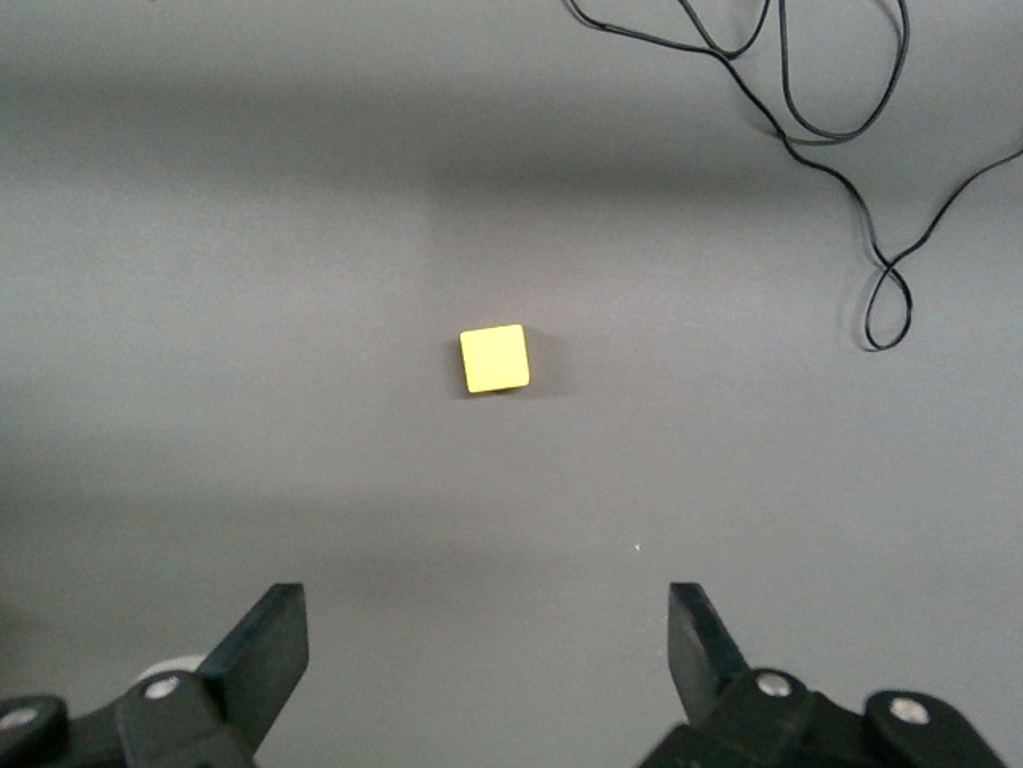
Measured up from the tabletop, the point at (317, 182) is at 0.0 inches.
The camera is 21.7 inches above the tabletop.
